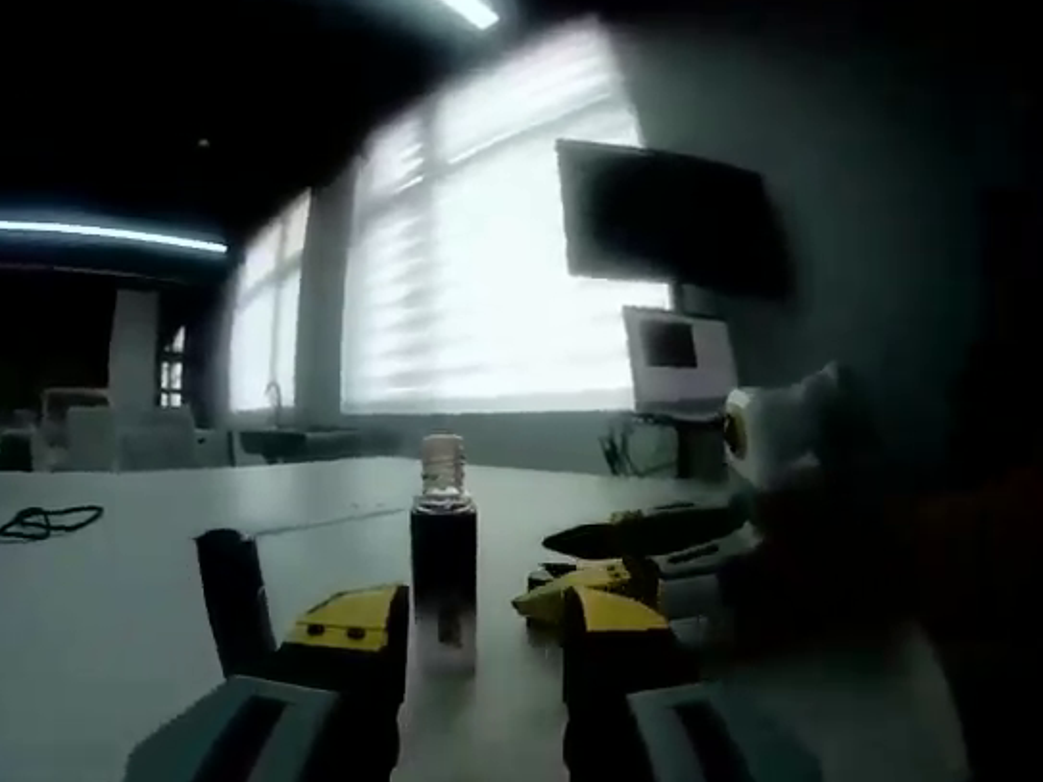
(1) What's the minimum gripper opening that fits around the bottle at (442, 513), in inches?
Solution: 1.1in
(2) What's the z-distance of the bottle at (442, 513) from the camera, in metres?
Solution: 0.165m
